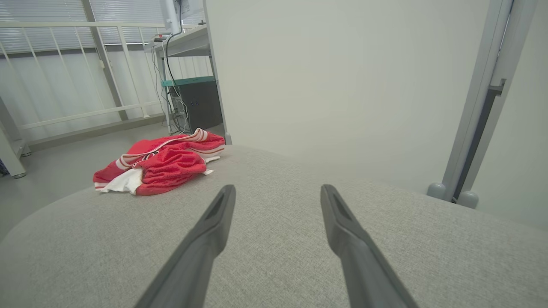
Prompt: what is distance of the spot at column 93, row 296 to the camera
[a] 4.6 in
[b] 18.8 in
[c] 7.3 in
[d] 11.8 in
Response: [c]

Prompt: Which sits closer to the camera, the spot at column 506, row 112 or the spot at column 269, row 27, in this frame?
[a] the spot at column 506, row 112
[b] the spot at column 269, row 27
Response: [a]

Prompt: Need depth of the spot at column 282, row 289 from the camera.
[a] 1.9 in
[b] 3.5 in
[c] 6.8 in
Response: [c]

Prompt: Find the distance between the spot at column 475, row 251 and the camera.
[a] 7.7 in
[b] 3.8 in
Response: [a]

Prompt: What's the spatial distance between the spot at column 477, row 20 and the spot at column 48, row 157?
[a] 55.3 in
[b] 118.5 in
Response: [b]

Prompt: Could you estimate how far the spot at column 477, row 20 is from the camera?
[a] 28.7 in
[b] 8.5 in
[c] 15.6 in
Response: [c]

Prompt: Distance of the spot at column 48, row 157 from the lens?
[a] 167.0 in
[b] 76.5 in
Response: [b]

